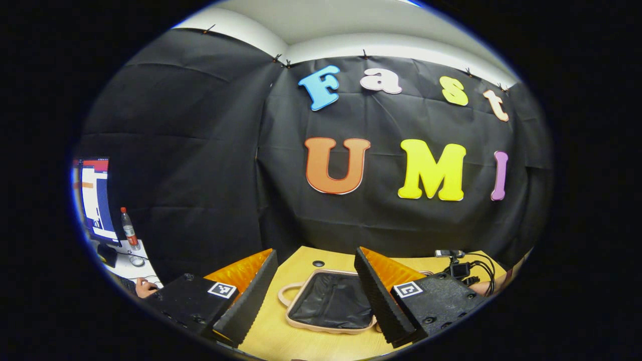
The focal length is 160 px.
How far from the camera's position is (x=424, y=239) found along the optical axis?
0.57 meters

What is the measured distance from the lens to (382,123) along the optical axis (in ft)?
2.10

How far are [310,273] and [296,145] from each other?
644 mm

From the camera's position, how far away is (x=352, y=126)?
0.68m

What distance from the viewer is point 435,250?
1.839 feet

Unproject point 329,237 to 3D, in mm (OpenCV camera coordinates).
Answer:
(44, 291, 699)

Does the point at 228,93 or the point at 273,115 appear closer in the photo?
the point at 228,93

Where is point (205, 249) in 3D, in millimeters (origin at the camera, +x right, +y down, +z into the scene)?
(-533, 354, 535)

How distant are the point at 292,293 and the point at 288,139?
73.4cm

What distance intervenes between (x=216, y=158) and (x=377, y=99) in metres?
0.82

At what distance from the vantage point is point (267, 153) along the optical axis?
765mm

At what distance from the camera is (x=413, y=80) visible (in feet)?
1.89

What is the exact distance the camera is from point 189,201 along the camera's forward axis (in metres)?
0.50

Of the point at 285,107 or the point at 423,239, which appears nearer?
the point at 423,239

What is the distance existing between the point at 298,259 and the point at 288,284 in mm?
171

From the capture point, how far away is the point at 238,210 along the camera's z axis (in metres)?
0.68

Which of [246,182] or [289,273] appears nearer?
[289,273]

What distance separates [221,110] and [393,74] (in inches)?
36.03

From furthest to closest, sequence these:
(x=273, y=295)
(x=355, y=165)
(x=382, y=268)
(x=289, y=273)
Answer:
1. (x=355, y=165)
2. (x=289, y=273)
3. (x=273, y=295)
4. (x=382, y=268)

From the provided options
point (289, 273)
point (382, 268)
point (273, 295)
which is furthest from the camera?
point (289, 273)

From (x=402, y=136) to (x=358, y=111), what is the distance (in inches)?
9.63

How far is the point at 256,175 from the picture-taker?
766 millimetres

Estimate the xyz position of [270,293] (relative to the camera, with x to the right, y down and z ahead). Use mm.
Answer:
(-154, 384, 356)
